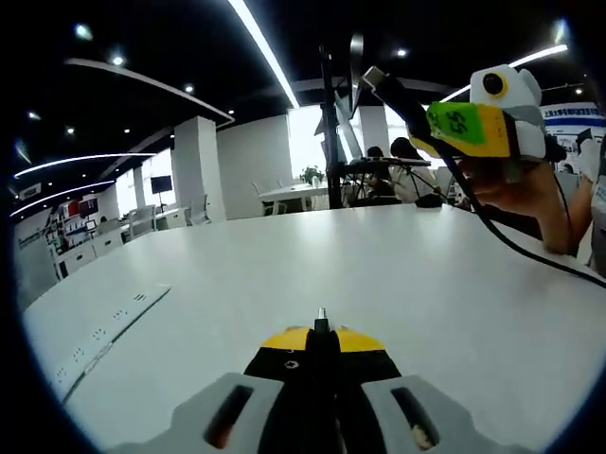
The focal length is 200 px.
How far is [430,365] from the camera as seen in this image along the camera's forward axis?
0.266 feet

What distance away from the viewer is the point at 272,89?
3.153 meters

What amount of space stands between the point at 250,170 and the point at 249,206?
36.21 inches

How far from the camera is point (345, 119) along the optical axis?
22.64 inches

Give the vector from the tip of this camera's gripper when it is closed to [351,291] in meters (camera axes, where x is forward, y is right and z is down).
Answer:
(0.048, 0.031, 0.003)

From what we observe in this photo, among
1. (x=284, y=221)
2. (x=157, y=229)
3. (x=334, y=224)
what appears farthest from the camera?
(x=157, y=229)

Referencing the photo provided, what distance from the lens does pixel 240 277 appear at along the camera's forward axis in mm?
219

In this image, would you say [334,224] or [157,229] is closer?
[334,224]

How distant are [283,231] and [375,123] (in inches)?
186.74

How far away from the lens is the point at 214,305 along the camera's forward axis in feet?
0.538

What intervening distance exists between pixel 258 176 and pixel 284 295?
4.932 m

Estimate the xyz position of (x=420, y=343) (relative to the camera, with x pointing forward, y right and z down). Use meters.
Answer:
(0.099, 0.064, 0.070)

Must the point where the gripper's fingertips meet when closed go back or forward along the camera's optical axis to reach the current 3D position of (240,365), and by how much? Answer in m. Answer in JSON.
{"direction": "back", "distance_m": 0.027}

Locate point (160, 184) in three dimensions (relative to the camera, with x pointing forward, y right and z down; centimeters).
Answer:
(304.4, -326.0, -97.5)

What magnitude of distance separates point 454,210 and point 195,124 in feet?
14.119

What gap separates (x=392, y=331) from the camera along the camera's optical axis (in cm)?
11.6

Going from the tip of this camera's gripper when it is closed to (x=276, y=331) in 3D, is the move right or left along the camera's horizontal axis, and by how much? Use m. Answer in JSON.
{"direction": "left", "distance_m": 0.029}

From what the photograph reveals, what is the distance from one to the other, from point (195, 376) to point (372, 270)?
190 mm

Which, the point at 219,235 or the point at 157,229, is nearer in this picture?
the point at 219,235

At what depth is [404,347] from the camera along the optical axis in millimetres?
100

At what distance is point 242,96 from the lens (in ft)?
10.500

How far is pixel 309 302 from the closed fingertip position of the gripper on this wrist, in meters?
0.041

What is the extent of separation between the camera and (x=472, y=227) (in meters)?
0.287

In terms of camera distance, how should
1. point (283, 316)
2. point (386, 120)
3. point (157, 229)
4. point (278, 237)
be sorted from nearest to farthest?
point (283, 316), point (278, 237), point (157, 229), point (386, 120)

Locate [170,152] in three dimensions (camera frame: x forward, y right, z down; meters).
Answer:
(4.347, -4.404, -2.363)

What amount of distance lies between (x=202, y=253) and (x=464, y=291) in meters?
0.388

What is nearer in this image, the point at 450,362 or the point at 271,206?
the point at 450,362
